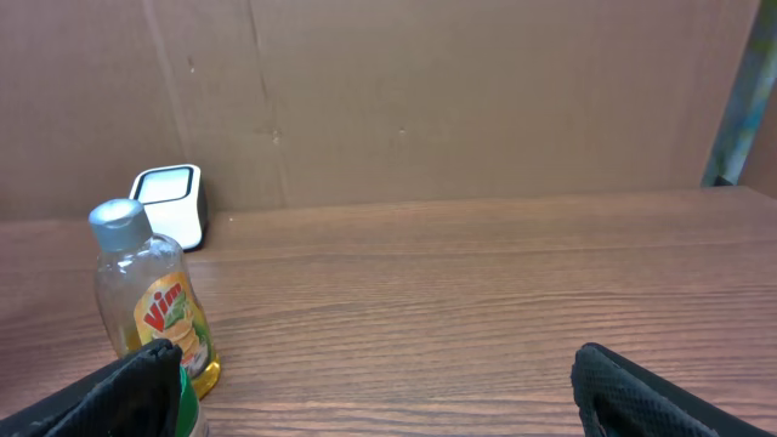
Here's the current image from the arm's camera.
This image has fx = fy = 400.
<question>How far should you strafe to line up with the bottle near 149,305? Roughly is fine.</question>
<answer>16 cm to the left</answer>
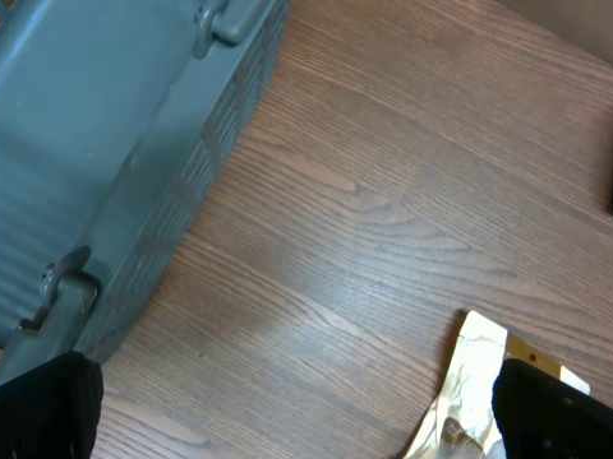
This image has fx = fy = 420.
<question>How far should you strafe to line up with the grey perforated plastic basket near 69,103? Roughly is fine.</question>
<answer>22 cm to the left</answer>
